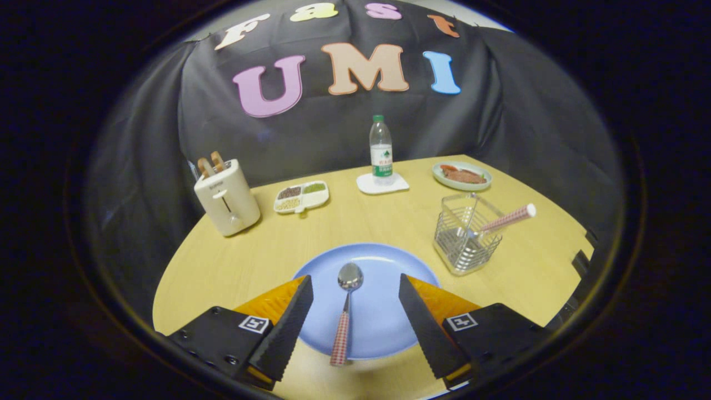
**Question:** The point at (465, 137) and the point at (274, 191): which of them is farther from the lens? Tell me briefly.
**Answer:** Looks like the point at (465, 137).

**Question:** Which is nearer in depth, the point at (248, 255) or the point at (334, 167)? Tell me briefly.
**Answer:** Going with the point at (248, 255).

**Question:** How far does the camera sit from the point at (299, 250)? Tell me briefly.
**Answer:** Roughly 31.9 centimeters from the viewpoint.

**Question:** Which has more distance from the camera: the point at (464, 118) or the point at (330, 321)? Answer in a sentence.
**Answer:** The point at (464, 118) is more distant.

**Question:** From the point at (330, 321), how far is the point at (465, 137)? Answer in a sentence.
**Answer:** It comes to 96.7 centimeters.

